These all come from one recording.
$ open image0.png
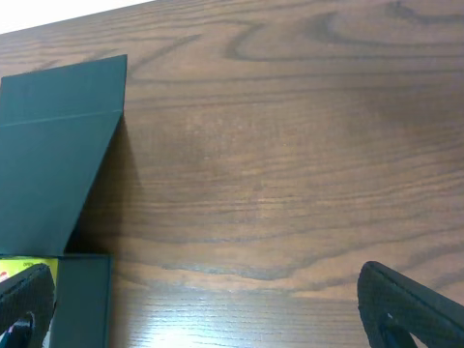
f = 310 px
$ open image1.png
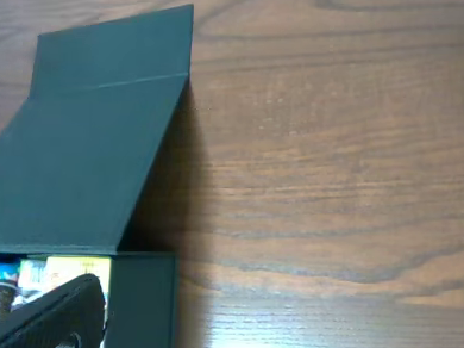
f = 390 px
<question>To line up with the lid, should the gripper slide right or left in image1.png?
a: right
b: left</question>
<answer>b</answer>
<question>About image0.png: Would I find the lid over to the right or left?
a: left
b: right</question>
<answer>a</answer>
